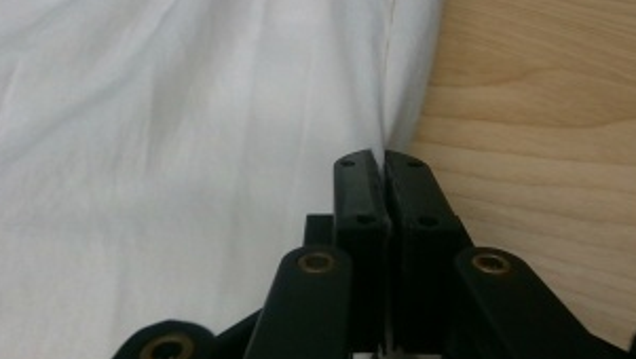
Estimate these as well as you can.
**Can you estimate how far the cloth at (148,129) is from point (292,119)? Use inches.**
2.0 inches

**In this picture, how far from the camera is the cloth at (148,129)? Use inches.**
6.3 inches

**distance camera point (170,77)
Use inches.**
6.6 inches

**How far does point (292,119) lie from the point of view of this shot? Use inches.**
5.9 inches

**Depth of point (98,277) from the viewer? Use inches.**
5.7 inches

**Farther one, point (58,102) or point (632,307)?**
Point (58,102)

